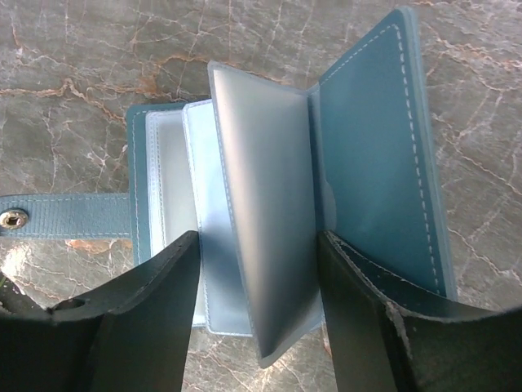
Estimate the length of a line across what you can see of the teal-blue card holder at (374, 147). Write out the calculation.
Actual size ≈ 10.4 cm
Edge pixels: (192, 103), (280, 353)
Apparent size = √((280 − 192)² + (353 − 103)²) = 265 px
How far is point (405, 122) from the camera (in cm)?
9.9
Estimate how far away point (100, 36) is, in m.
0.179
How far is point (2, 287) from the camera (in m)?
0.202
